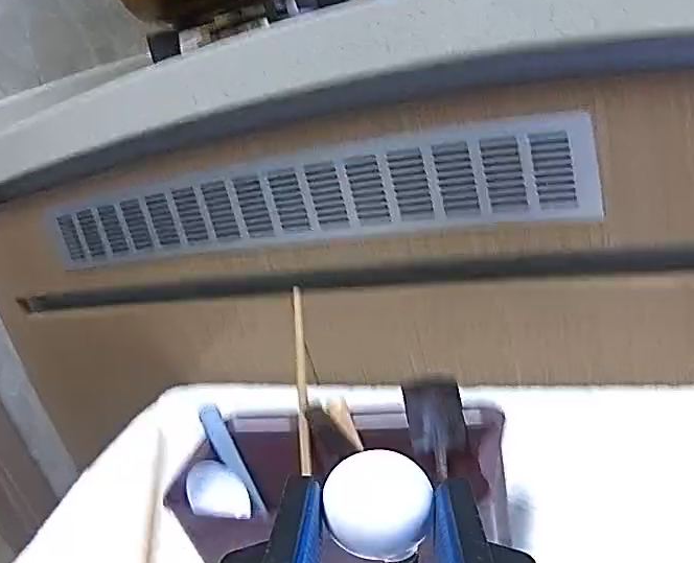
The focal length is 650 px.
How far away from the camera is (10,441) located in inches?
32.69

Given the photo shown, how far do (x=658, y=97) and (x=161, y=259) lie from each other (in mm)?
491

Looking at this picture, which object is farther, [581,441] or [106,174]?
[106,174]

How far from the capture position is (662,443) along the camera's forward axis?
0.42 m

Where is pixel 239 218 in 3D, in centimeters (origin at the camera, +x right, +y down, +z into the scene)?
(-9.9, -5.8, 58.7)

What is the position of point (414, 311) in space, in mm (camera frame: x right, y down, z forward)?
(58, 26, 556)

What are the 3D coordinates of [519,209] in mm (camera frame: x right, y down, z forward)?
(131, -56, 476)

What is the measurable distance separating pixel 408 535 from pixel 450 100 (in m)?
0.40

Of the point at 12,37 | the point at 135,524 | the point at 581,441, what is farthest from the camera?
the point at 12,37

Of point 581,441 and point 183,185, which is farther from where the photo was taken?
point 183,185

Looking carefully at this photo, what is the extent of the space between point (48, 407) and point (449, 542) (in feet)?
3.06

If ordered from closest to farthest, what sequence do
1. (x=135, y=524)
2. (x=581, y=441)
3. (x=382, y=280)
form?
(x=581, y=441) < (x=135, y=524) < (x=382, y=280)

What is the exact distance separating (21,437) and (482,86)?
798 millimetres

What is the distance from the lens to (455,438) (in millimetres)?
348

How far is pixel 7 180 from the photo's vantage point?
0.67 m

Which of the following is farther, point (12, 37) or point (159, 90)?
point (12, 37)

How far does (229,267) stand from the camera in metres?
0.62

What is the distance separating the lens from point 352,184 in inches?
20.69

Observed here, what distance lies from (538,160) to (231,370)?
1.296 feet

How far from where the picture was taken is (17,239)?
0.74 metres

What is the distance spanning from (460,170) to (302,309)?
21.0 centimetres

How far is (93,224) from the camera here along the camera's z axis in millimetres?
672

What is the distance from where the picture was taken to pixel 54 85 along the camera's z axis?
0.94m
